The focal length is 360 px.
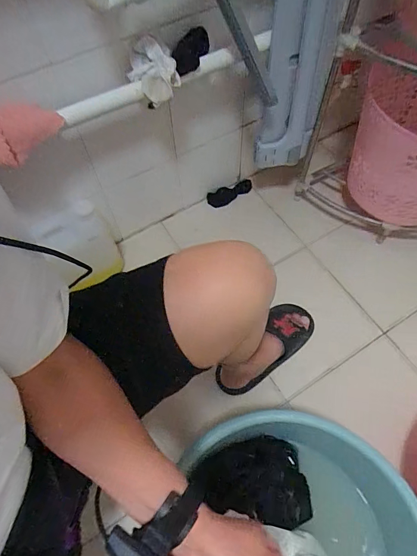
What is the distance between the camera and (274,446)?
2.343 ft

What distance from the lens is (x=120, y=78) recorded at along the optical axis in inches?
25.22

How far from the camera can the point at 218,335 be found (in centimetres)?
40.1

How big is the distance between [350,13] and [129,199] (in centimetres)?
62.8

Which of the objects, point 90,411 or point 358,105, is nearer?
point 90,411

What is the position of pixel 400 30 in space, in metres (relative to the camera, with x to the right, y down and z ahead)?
(0.328, -0.424, 0.619)

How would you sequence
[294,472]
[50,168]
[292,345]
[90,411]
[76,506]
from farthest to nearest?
[292,345], [50,168], [294,472], [76,506], [90,411]

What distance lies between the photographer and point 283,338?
0.807m

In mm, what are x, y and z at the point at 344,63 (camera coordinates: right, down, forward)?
(301, -476, 803)

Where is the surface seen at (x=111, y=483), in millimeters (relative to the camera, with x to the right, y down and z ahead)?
(-98, 206, 362)

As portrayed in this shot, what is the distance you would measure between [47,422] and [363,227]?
932 millimetres

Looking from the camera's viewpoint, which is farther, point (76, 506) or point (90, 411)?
point (76, 506)

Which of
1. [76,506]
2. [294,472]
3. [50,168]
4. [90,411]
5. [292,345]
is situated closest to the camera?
[90,411]

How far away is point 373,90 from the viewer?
914 mm

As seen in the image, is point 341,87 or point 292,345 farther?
point 341,87

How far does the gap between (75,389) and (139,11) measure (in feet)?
1.931

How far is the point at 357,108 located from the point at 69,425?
108.2 centimetres

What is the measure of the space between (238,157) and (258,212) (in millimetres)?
165

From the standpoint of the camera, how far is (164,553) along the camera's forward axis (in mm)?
347

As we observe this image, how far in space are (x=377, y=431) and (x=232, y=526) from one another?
0.638m

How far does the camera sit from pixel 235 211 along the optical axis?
1.072 meters

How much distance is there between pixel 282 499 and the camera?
625 millimetres

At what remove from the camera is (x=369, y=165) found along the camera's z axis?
2.792 ft
